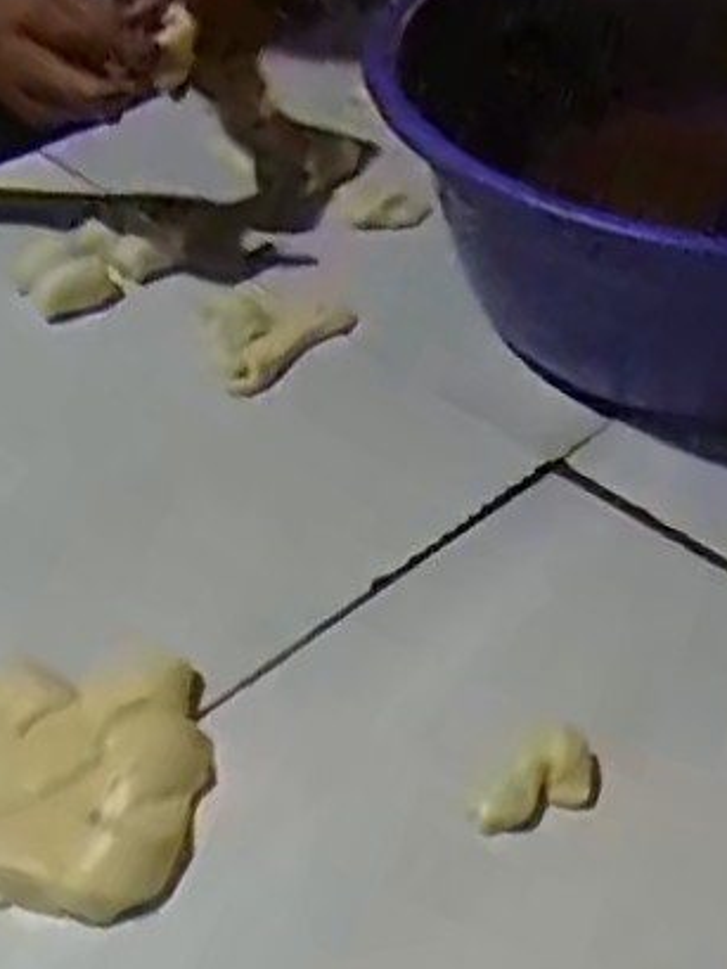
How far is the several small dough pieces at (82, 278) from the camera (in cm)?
78.2
